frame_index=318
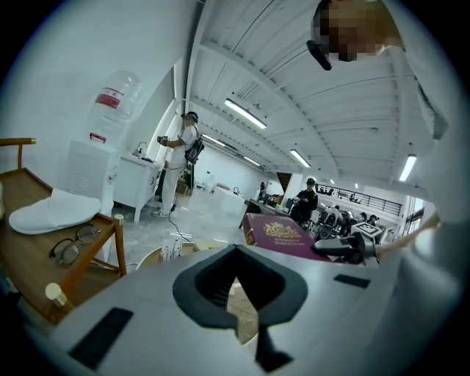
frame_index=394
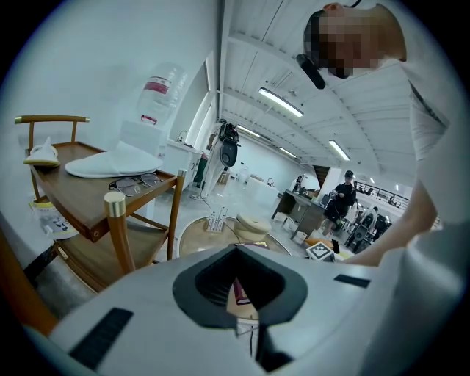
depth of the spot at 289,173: 4.99 meters
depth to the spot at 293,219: 2.26 meters
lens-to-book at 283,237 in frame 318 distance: 0.23 meters
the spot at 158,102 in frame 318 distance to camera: 1.75 meters
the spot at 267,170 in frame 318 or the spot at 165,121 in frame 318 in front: The spot at 165,121 in frame 318
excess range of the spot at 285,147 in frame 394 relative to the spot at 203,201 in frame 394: 2.91 meters
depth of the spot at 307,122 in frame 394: 2.95 meters
